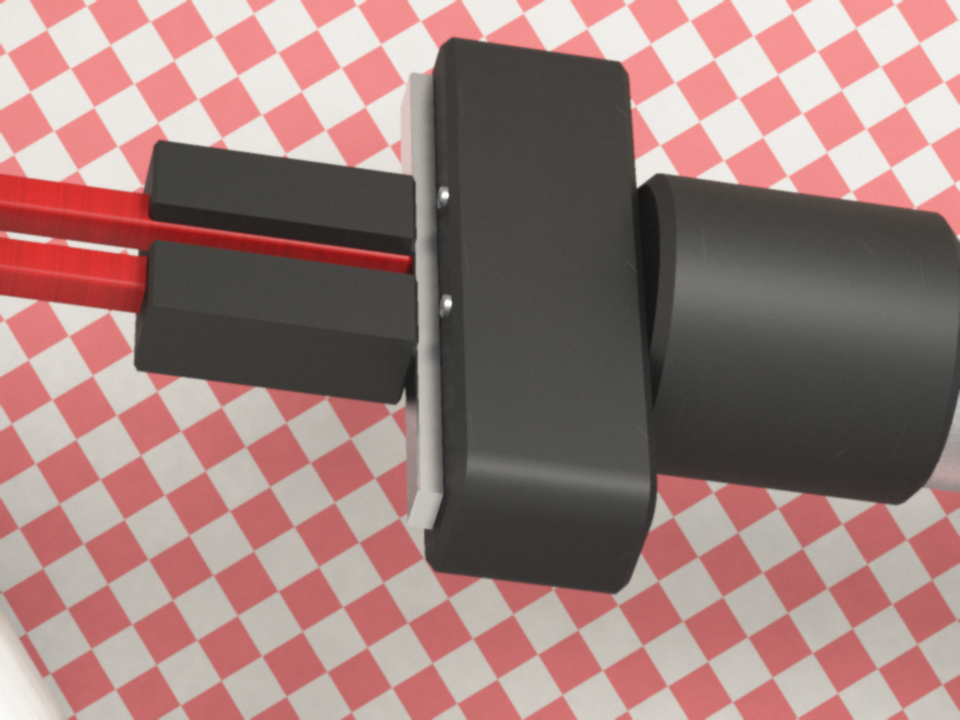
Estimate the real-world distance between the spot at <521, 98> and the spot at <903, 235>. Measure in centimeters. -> 9.5 cm
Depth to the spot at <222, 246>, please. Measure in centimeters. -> 98.9 cm
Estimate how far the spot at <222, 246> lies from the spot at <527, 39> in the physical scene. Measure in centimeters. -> 17.2 cm
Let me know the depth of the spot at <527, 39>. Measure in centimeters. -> 113.5 cm
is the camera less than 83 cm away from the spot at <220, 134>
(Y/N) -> N
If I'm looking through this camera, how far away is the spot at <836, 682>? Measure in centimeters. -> 111.3 cm
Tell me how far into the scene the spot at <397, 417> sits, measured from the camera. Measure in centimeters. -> 112.0 cm
